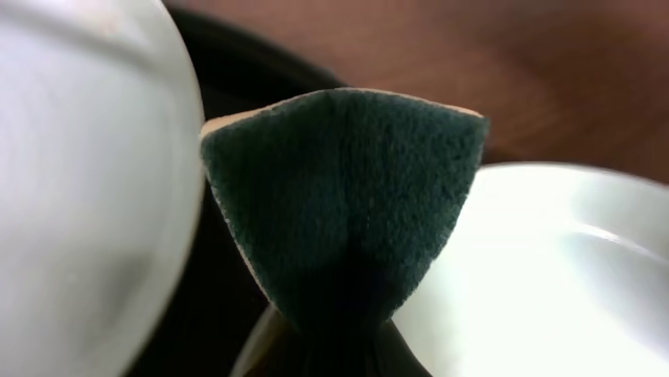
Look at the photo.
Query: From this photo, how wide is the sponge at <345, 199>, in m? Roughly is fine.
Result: Around 0.05 m.
